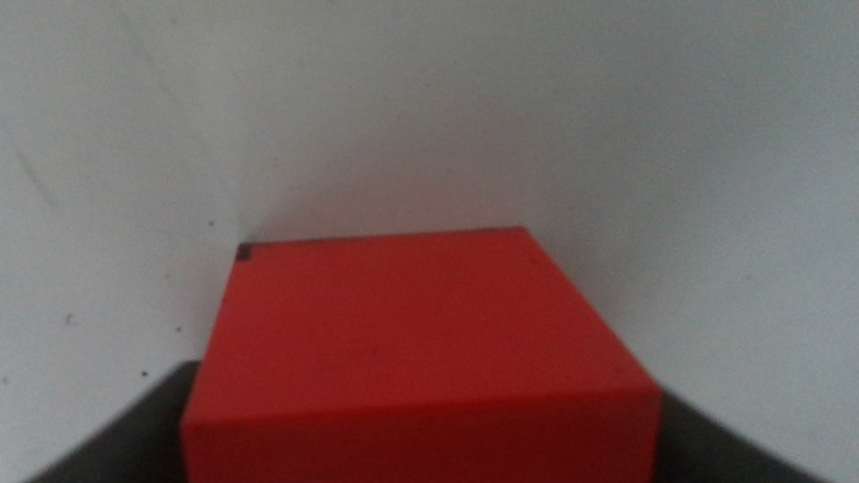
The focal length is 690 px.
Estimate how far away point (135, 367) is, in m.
0.130
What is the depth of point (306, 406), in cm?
8.1
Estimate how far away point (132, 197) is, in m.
0.120
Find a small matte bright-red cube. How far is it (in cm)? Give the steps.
Pixel: (420, 374)
Endpoints: (202, 364), (638, 364)
Apparent size = 638 − 202 = 436 px
Actual size ≈ 5.8 cm
Depth = focal length × actual size / apparent size = 690 × 5.8 / 436 = 9.2 cm
